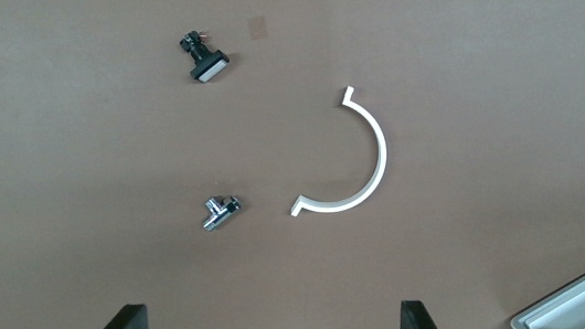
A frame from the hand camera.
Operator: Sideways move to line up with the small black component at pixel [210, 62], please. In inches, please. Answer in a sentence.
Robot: Taken left-right from the claw, the small black component at pixel [210, 62] is located 4.5 in to the left.
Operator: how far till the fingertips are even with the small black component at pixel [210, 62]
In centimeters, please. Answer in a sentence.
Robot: The remaining forward travel before the fingers are even with the small black component at pixel [210, 62] is 41.1 cm.
